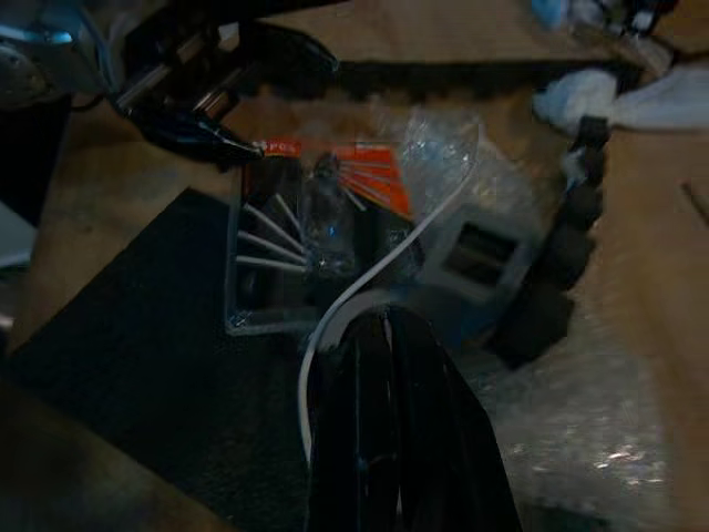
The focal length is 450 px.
(1) So which is further, pixel [548, 45] or pixel [515, 212]?
1. pixel [548, 45] 2. pixel [515, 212]
Solution: 1
(2) So which is further, pixel [697, 396] or pixel [578, 26]?
1. pixel [697, 396] 2. pixel [578, 26]
Solution: 2
(3) distance from camera to pixel [152, 420]?
1. 0.500 meters 2. 1.033 meters 3. 0.242 meters
Solution: 3
(4) Estimate depth: pixel [167, 451].
1. 0.107 meters 2. 0.072 meters 3. 0.157 meters 4. 0.232 meters
Solution: 4
(5) What's the depth of pixel [228, 350] in this frame?
1. 0.504 meters 2. 0.258 meters 3. 0.987 meters
Solution: 2
